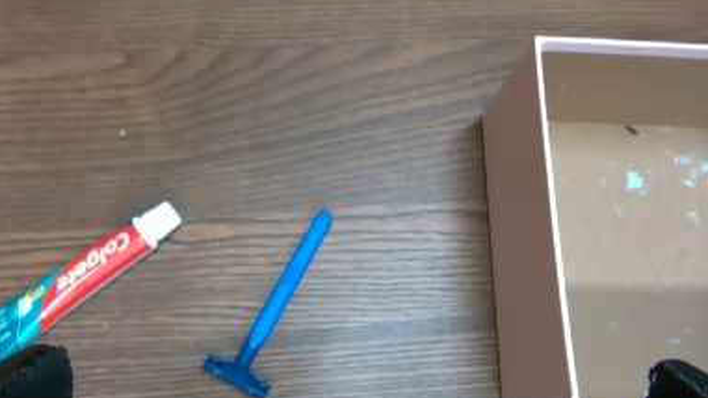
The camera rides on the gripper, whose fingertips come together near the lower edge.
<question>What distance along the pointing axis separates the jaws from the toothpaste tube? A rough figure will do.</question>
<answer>0.19 m</answer>
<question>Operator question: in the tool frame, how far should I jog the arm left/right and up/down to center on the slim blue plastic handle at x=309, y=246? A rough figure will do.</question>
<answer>0.03 m to the left; 0.13 m down</answer>
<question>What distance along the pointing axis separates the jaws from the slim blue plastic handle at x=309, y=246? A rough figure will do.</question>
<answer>0.23 m</answer>
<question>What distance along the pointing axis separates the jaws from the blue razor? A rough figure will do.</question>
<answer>0.18 m</answer>
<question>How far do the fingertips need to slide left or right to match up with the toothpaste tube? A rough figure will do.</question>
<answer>0.18 m to the left</answer>
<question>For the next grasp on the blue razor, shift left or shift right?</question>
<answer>left</answer>
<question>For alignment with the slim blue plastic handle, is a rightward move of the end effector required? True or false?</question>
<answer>false</answer>
